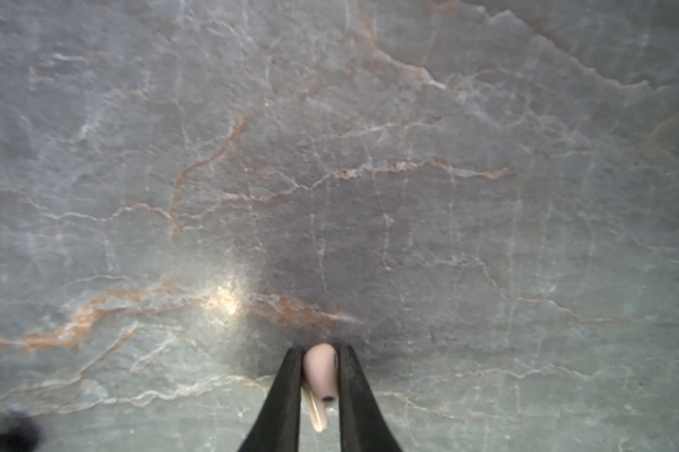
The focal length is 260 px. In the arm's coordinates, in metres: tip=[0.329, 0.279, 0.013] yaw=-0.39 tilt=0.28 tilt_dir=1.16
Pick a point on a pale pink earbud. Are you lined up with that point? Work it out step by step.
Pale pink earbud: pixel (320, 358)
Spot straight below the gripper: (315, 361)
Error right in the image ≈ 0.002 m
Error up in the image ≈ 0.003 m
Image right, in the arm's axes = (cos(yaw), sin(yaw)) = (cos(-0.39), sin(-0.39)) = (0.925, -0.380)
Image up, in the arm's axes = (-sin(yaw), cos(yaw)) = (0.380, 0.925)
Move = error right × image right + error up × image up = 0.002 × (0.925, -0.380) + 0.003 × (0.380, 0.925) = (0.003, 0.002) m
New position = tip + move = (0.329, 0.279) + (0.003, 0.002) = (0.332, 0.281) m
Length of the move = √(0.003² + 0.002²) = 0.004 m
Lined up (within 0.02 m)? 0.004 < 0.02, so yes
